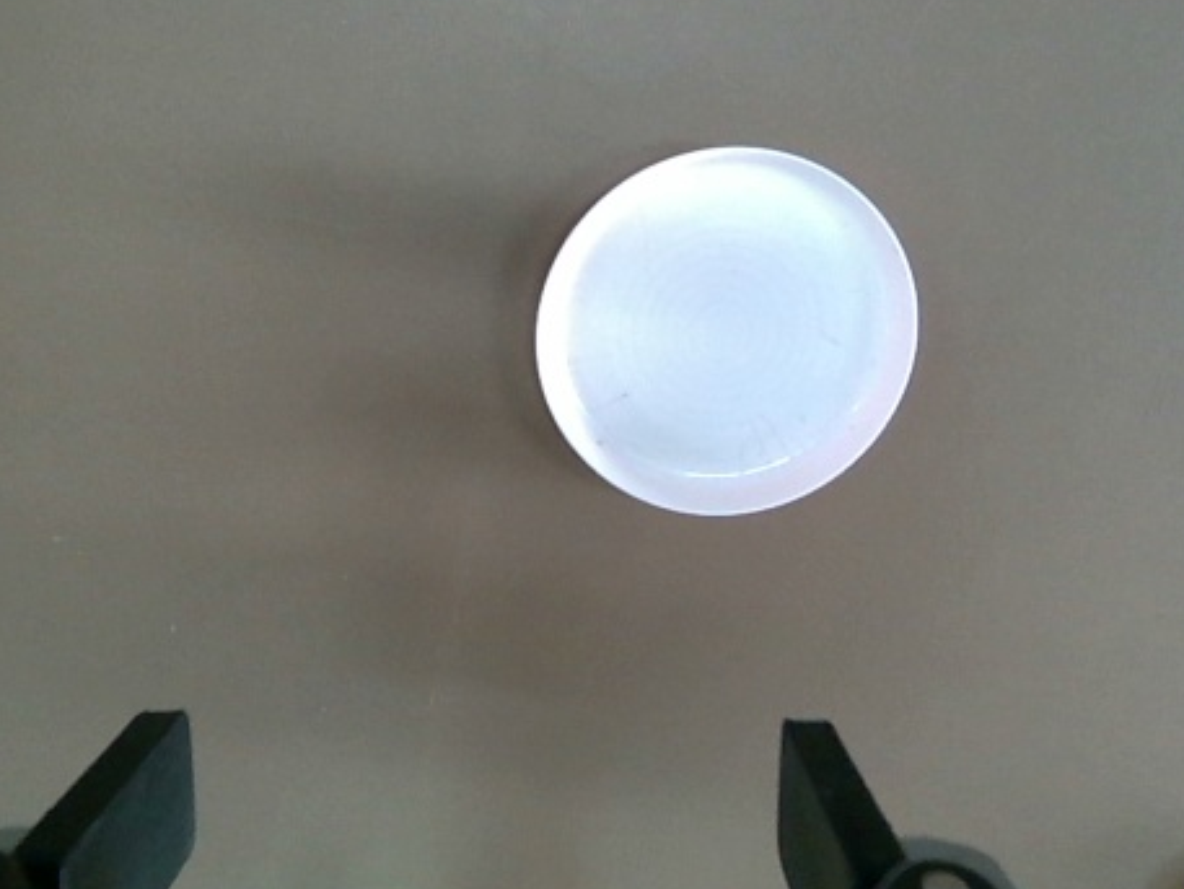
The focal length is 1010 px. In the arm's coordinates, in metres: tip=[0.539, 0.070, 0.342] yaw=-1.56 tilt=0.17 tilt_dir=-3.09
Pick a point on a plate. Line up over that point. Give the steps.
Plate: at (729, 301)
Where the gripper would land: (526, 300)
Offset right in the image ~ 0.099 m
Offset up in the image ~ -0.001 m
Image right, in the arm's axes = (cos(yaw), sin(yaw)) = (cos(-1.56), sin(-1.56)) = (0.011, -1.000)
Image up, in the arm's axes = (-sin(yaw), cos(yaw)) = (1.000, 0.011)
Move = offset right * image right + offset up * image up = 0.099 * (0.011, -1.000) + (-0.001) * (1.000, 0.011) = (0.000, -0.099) m
New position = tip + move = (0.539, 0.070) + (0.000, -0.099) = (0.539, -0.029) m
Length of the move = sqrt(0.000**2 + (-0.099)**2) = 0.099 m
Lined up to begin with (within 0.02 m)? 0.099 >= 0.02, so no
